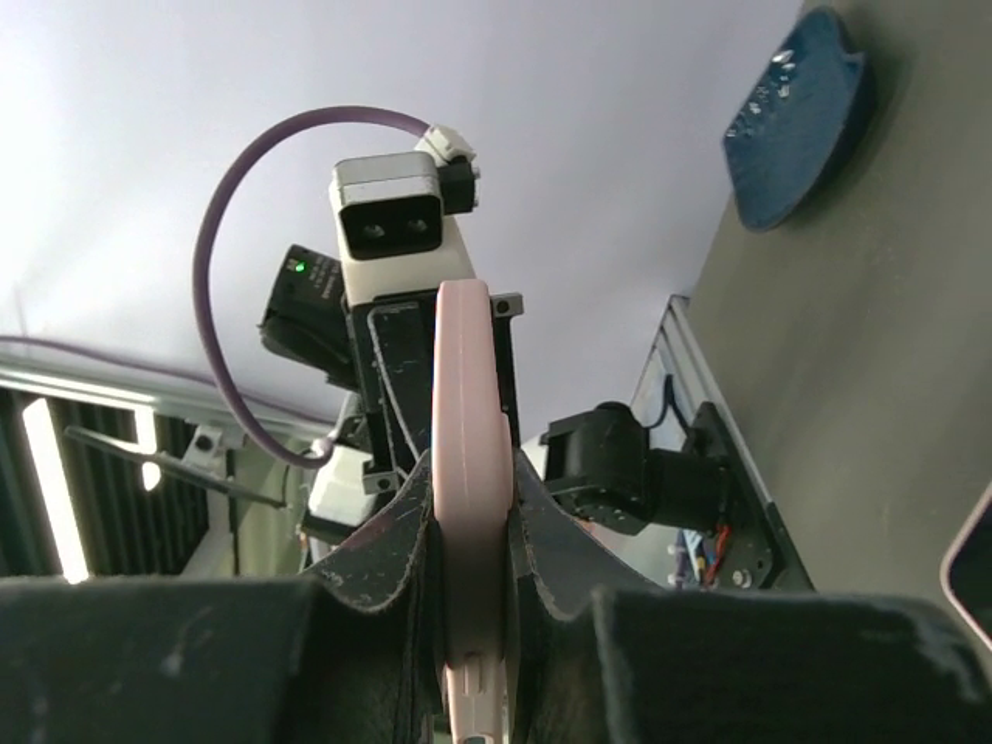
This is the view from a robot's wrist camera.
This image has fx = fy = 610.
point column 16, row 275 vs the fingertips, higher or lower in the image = Higher.
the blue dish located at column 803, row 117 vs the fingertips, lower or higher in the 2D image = Higher.
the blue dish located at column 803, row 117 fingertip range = 448 millimeters.
